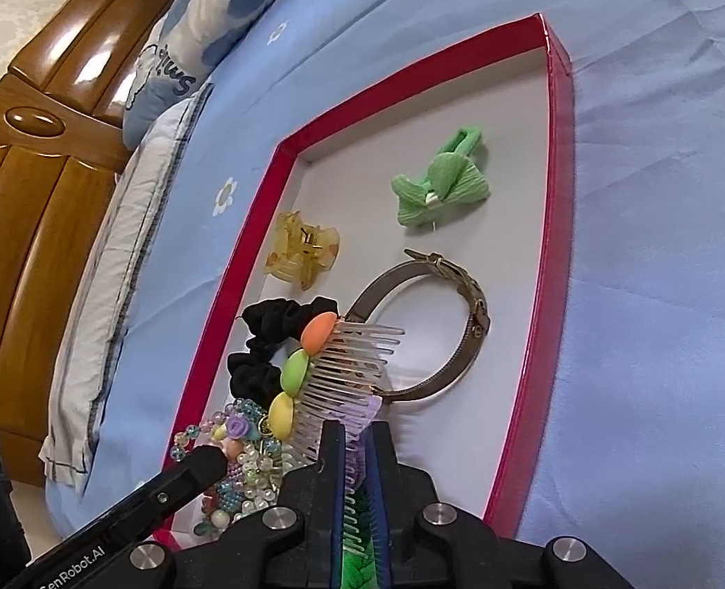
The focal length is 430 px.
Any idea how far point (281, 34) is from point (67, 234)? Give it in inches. 28.9
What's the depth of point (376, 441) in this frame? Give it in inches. 4.3
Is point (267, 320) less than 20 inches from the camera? yes
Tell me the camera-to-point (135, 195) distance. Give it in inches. 25.5
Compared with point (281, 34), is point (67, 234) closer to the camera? no
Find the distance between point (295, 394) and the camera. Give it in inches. 6.0
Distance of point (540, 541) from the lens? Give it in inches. 3.9
